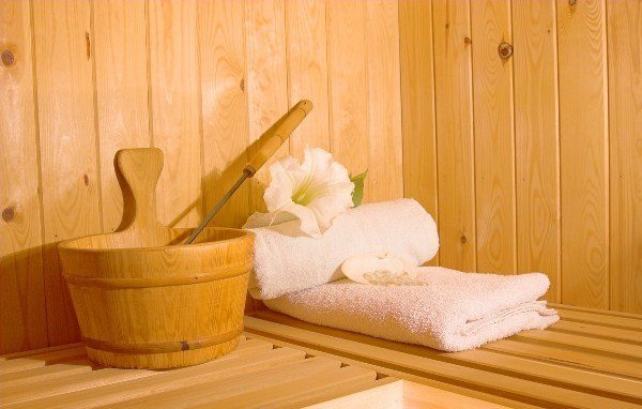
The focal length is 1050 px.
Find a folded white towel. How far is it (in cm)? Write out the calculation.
Position in the image: (428, 307)
Opposite edges: (270, 307), (552, 309)
Span in the image = √((552 - 270)² + (309 - 307)²) = 282 px
Actual span ≈ 36.3 cm
Depth = focal length · actual span / span in the image = 1050 · 36.3 / 282 = 135.2 cm
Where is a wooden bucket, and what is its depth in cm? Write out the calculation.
Position in the image: (157, 281)
Opposite edges: (117, 154), (192, 364)
Span in the image = √((192 - 117)² + (364 - 154)²) = 223 px
Actual span ≈ 26.0 cm
Depth = focal length · actual span / span in the image = 1050 · 26.0 / 223 = 122.4 cm
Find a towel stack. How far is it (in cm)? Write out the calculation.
Position in the image: (400, 306)
Opposite edges: (255, 255), (556, 317)
Span in the image = √((556 - 255)² + (317 - 255)²) = 307 px
Actual span ≈ 41.7 cm
Depth = focal length · actual span / span in the image = 1050 · 41.7 / 307 = 142.6 cm
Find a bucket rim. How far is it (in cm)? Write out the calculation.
Position in the image: (148, 248)
Opposite edges: (58, 246), (253, 236)
Span in the image = √((253 - 58)² + (246 - 236)²) = 195 px
Actual span ≈ 23.7 cm
Depth = focal length · actual span / span in the image = 1050 · 23.7 / 195 = 127.6 cm
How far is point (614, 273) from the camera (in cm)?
151.7
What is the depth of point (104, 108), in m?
1.42
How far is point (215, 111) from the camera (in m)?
1.54
